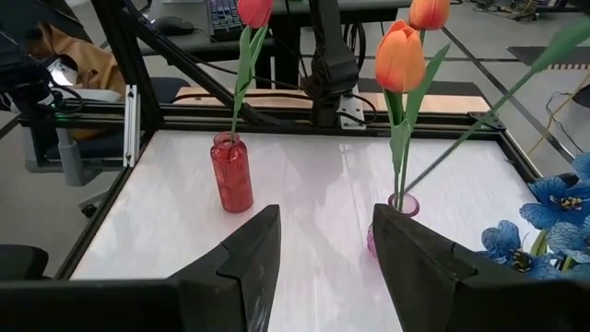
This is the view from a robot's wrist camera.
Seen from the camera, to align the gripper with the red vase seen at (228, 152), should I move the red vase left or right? right
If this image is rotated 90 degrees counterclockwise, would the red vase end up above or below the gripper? below
